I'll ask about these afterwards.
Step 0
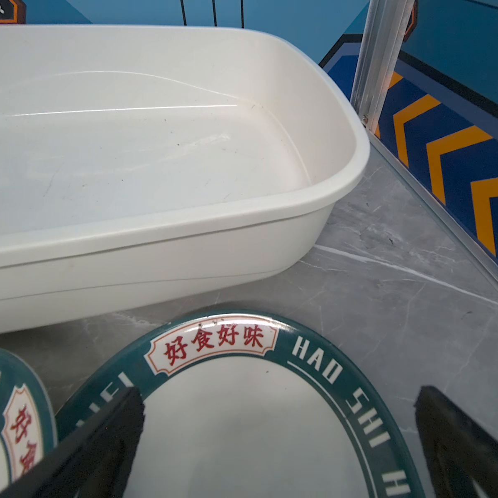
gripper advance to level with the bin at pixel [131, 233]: 1.8 in.
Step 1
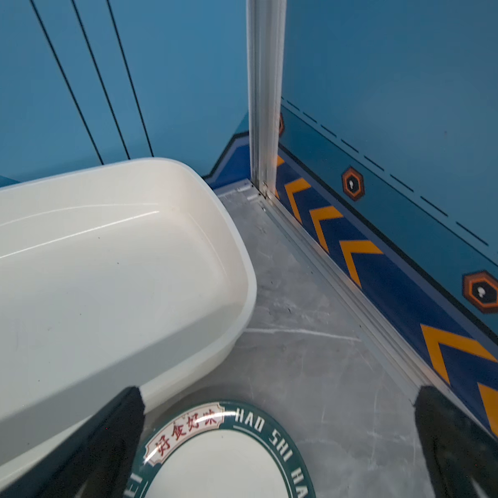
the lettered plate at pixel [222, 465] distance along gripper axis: 3.4 in.
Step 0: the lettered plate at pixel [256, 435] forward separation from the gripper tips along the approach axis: 1.2 in.
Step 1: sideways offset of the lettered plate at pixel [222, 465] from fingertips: 2.0 in to the left.
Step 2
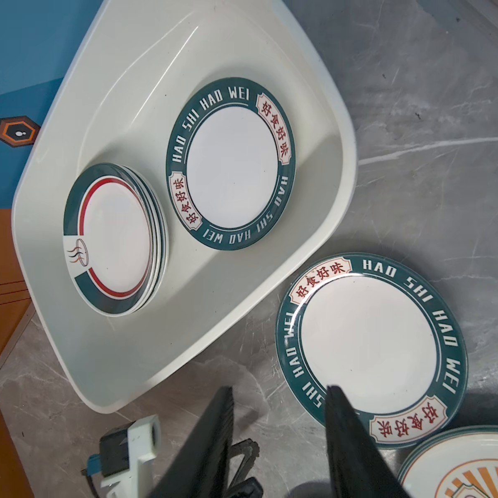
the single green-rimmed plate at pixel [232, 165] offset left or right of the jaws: 2.0 in to the left.
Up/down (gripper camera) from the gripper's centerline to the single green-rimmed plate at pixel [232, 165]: Up.
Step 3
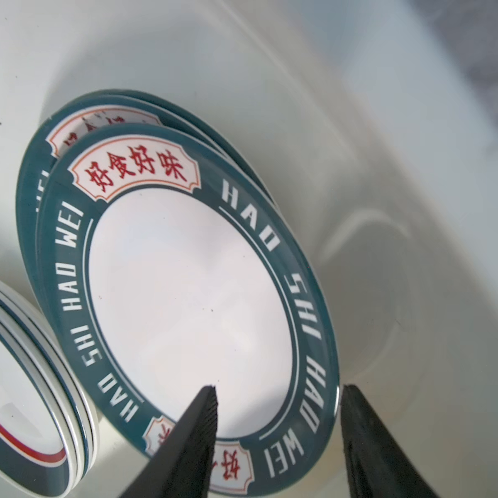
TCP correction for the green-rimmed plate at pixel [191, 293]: 1.7 in to the left, 0.0 in up.
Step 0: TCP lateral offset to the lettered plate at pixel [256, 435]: 0.4 in to the left.
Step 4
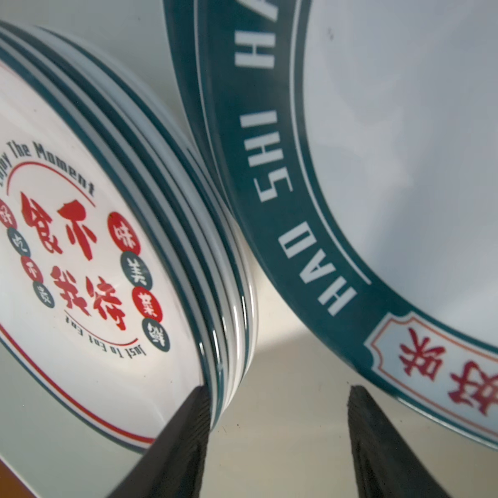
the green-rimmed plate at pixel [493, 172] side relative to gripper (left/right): Right.
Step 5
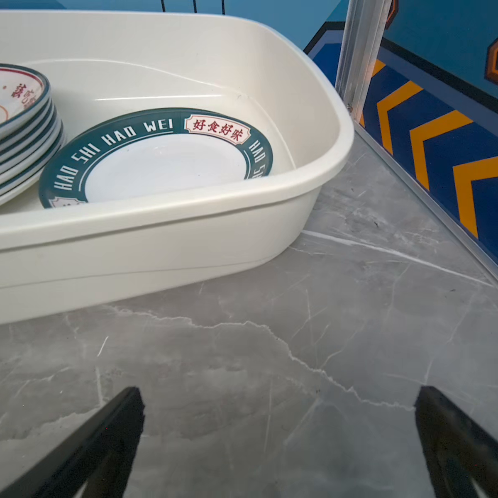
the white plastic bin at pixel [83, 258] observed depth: 5.1 in.
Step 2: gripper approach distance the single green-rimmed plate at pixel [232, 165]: 10.7 in.
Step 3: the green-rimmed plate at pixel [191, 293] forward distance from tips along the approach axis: 2.2 in.
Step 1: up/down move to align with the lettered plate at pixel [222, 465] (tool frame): 8.3 in down.
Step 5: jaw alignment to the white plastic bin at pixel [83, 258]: 3.5 in to the left, 0.9 in up.
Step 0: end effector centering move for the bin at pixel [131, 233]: 2.3 in to the left, 1.5 in up.
